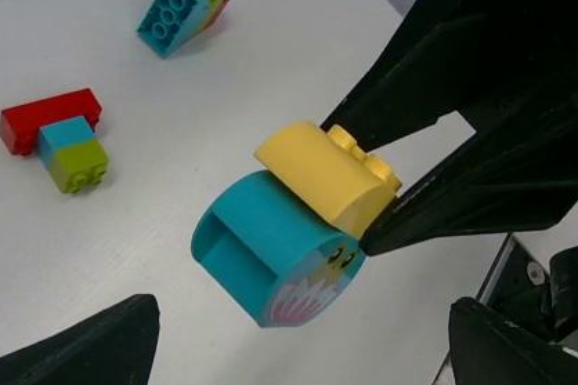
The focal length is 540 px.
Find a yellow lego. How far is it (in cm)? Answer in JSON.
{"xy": [347, 185], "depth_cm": 14.6}
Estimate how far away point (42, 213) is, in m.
0.371
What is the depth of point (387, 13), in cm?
67.2
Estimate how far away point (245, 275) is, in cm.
16.0
